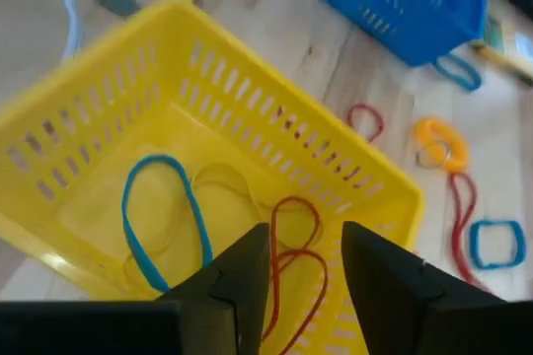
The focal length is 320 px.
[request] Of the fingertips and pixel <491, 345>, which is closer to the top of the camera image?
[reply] the fingertips
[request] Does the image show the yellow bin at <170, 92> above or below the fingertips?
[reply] above
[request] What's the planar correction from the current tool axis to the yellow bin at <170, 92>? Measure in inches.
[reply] 2.8 in left, 1.6 in up
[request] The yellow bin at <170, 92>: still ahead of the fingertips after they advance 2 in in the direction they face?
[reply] yes
